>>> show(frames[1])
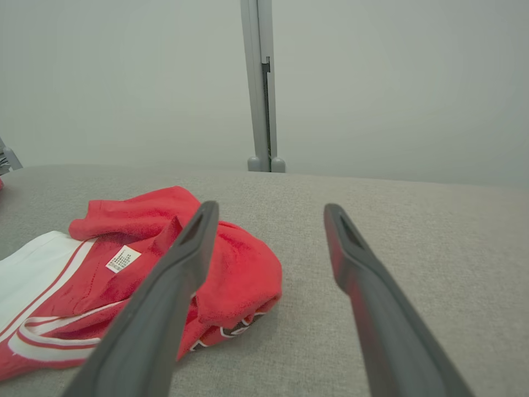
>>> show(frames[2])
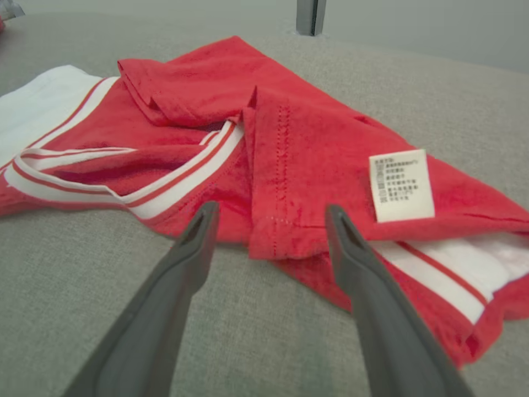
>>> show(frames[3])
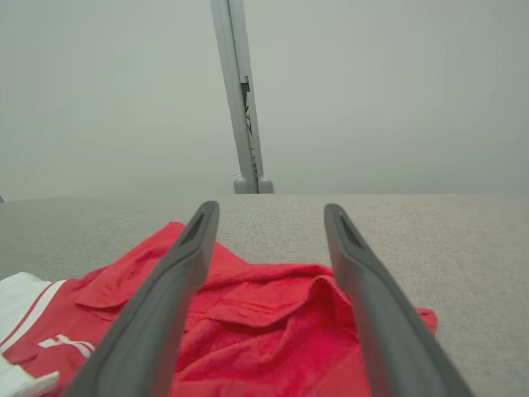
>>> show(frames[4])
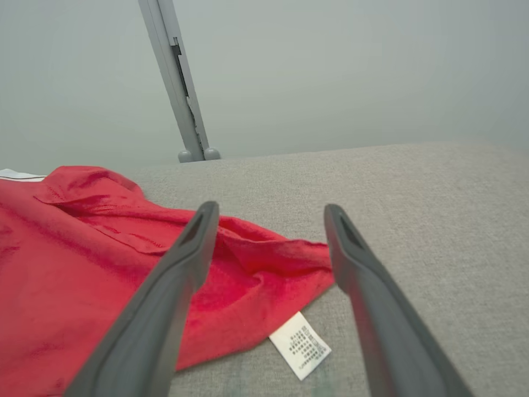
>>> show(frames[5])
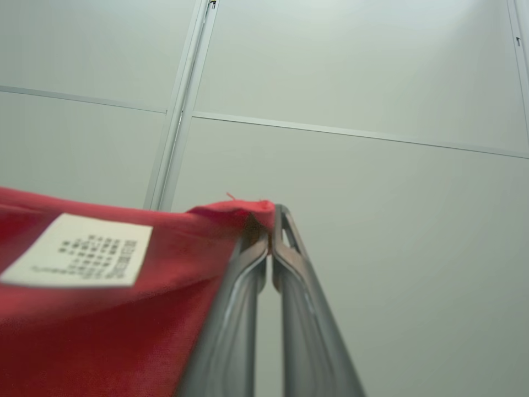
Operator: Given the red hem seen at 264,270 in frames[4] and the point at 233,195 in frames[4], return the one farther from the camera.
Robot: the point at 233,195 in frames[4]
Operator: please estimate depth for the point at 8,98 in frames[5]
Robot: ~768 mm
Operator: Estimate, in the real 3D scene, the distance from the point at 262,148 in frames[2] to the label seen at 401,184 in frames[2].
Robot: ~70 mm
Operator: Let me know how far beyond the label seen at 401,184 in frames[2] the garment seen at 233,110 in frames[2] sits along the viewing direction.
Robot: ~74 mm
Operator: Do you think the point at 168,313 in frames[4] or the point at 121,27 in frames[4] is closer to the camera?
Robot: the point at 168,313 in frames[4]
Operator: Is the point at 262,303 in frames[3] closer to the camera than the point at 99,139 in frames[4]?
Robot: yes
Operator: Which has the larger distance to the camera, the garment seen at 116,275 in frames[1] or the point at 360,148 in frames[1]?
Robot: the point at 360,148 in frames[1]
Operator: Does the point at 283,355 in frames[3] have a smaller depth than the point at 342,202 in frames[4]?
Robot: yes
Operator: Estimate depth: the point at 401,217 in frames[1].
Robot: ~326 mm
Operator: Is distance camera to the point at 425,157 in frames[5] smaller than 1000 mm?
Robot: yes
